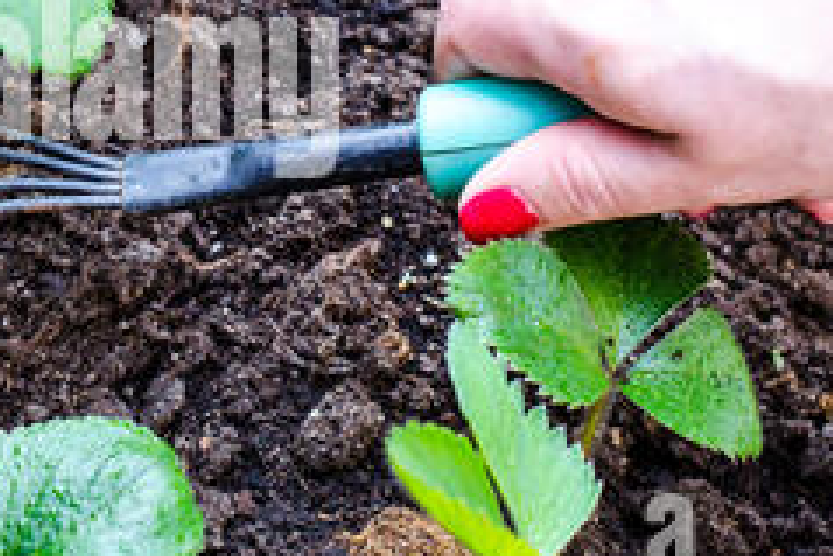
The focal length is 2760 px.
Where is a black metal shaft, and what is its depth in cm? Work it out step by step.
Position in the image: (267, 166)
Endpoints: (124, 187), (418, 148)
Apparent size = sqrt((418 - 124)**2 + (187 - 148)**2) = 297 px
Physical size ~ 7.4 cm
Depth = focal length * physical size / apparent size = 2760 * 7.4 / 297 = 68.8 cm
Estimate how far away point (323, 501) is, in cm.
70.1
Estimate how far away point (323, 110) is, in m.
0.762
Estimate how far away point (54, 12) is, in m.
0.661
